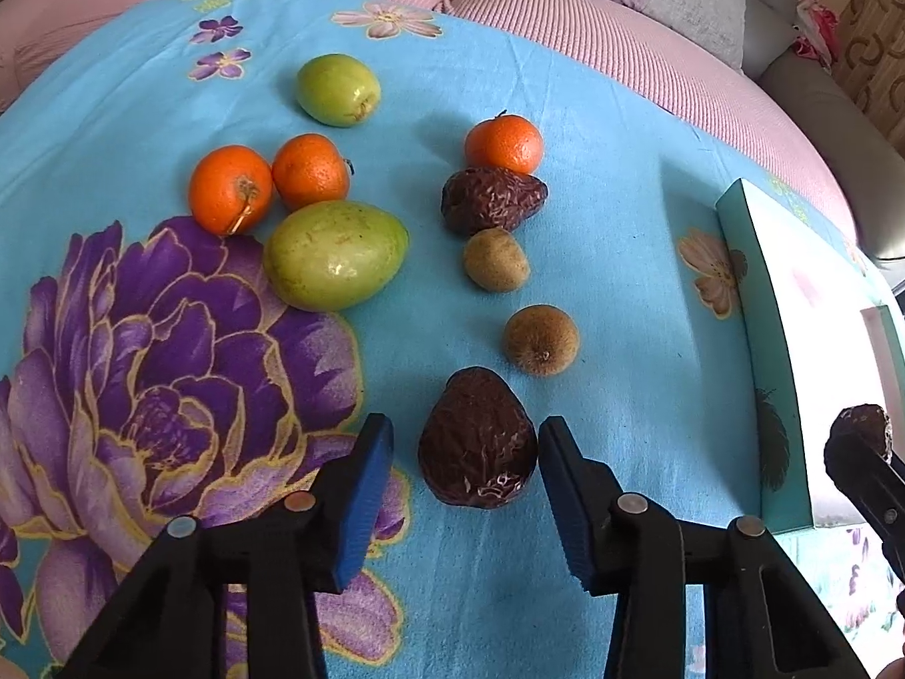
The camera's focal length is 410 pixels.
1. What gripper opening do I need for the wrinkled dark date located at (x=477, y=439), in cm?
3.3cm.
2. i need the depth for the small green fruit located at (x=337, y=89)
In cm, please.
17.1cm.
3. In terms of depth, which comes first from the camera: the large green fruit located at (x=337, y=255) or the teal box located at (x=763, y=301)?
The large green fruit.
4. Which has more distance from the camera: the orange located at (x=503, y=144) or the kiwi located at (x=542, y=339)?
The orange.
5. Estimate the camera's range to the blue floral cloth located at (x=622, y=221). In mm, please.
210mm.
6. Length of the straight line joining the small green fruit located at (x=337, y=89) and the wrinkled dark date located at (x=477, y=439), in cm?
17.1cm.
